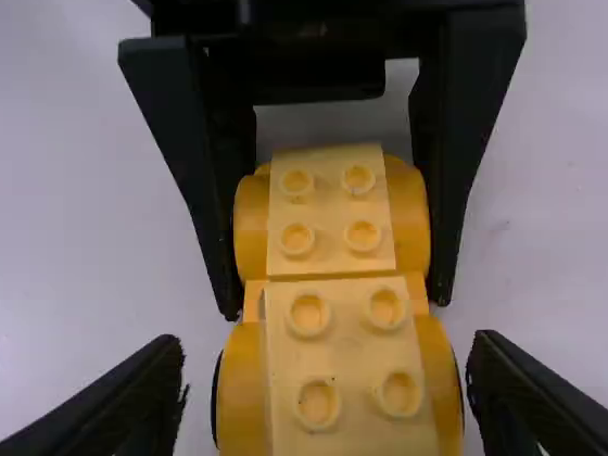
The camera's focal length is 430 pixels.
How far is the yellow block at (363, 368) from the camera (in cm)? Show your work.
True size ≈ 3.3 cm
Endpoints: (266, 373), (422, 365)
Size in pixels = √((422 − 266)² + (373 − 365)²) = 156 px
Depth = focal length × true size / size in pixels = 430 × 3.3 / 156 = 9.1 cm
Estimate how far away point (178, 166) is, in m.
0.112
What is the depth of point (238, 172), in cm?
13.3
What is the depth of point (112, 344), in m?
0.136
